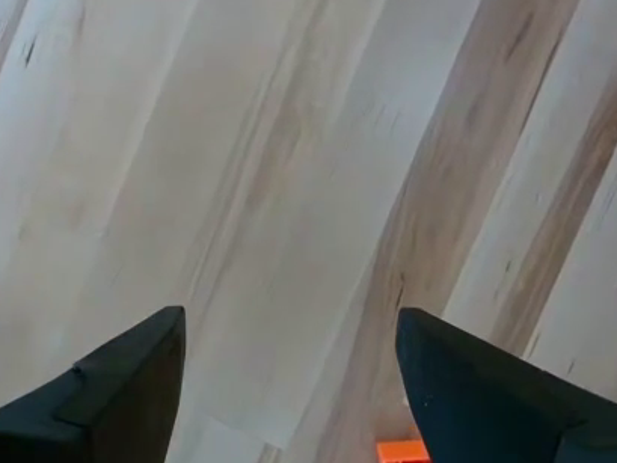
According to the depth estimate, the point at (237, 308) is 0.254 m from the camera.
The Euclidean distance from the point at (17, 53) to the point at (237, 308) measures 0.183 m.
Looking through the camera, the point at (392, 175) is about 0.257 m away.
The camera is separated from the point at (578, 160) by 0.259 m.
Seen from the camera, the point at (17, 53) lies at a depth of 0.252 m.
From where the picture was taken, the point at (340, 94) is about 0.257 m away.
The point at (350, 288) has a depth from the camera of 0.256 m.
